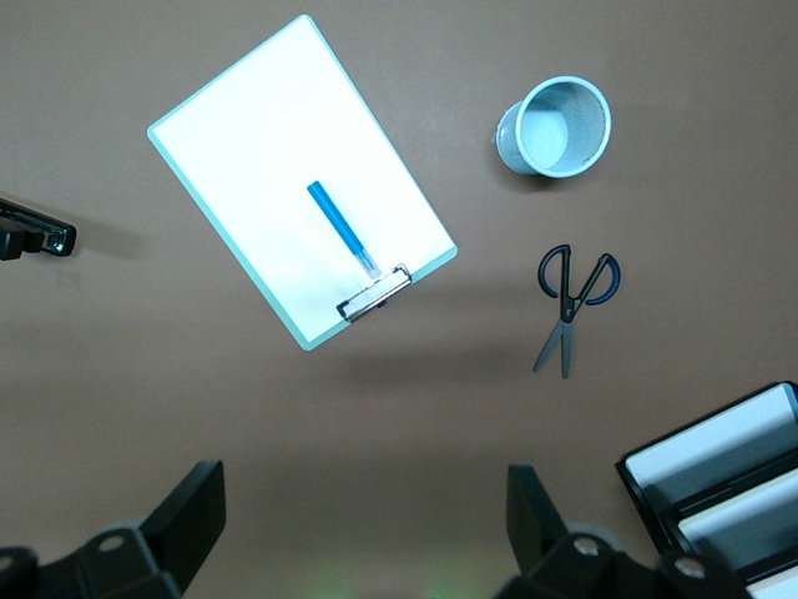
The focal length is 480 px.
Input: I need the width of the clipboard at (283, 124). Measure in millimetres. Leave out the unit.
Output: 219
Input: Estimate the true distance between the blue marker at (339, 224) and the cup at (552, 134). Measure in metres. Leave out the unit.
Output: 0.26
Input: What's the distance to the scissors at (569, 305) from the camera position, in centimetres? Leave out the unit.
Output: 58
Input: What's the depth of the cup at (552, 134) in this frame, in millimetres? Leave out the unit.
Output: 532
